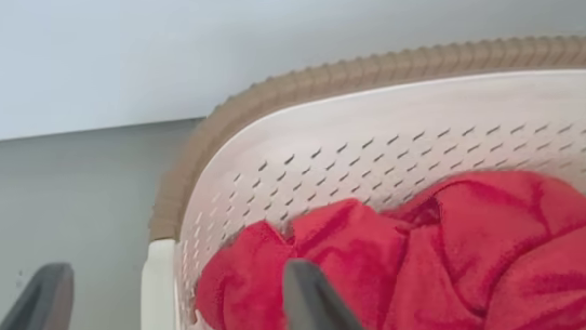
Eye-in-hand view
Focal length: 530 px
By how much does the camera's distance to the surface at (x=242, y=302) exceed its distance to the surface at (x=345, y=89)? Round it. approximately 4 centimetres
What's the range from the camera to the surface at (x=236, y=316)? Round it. approximately 27 centimetres
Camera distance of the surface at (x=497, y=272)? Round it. approximately 28 centimetres
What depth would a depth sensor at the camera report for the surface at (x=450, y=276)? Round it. approximately 28 centimetres
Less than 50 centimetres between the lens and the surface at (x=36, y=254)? yes
